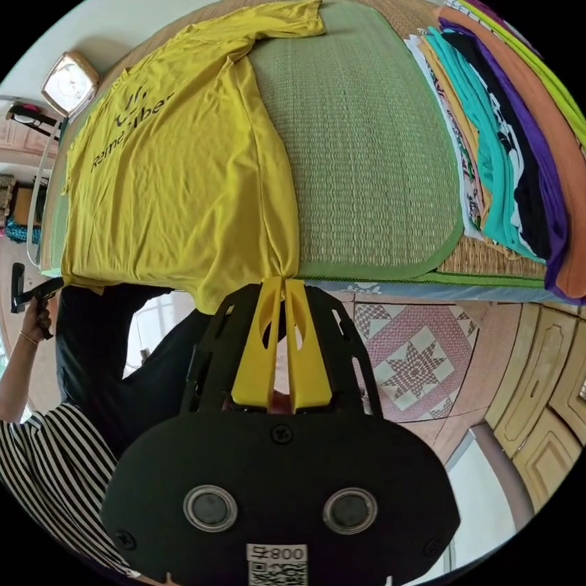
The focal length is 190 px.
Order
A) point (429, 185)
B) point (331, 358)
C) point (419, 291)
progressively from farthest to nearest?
point (419, 291)
point (429, 185)
point (331, 358)

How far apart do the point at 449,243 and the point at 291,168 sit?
0.169 m

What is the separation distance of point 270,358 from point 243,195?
15.1 centimetres

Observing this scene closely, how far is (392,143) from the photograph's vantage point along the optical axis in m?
0.144

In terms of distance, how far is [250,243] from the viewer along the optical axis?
172 mm

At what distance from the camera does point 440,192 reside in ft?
0.465

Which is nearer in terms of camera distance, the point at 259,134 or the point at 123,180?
the point at 259,134

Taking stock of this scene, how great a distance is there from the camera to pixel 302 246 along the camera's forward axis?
173 mm

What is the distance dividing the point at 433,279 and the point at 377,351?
23.82 inches

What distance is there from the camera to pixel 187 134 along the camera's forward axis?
17.4 cm

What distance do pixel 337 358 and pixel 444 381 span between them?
0.926 metres

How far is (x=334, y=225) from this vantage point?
16.7 centimetres

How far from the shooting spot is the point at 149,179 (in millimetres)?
192

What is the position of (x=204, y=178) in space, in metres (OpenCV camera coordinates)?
(-0.096, -0.125, 0.175)

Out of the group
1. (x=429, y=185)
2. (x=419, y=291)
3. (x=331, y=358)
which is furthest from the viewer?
(x=419, y=291)

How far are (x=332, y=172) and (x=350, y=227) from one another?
5.7cm

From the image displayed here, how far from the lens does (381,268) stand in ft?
0.538

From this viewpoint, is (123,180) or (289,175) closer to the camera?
(289,175)

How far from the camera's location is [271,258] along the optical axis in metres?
0.172

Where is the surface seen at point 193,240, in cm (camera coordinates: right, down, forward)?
(-10.3, -5.4, 18.0)

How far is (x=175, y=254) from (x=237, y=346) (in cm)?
17.0

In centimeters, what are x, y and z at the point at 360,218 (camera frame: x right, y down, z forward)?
(6.1, -6.6, 16.2)

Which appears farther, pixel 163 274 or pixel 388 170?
pixel 163 274
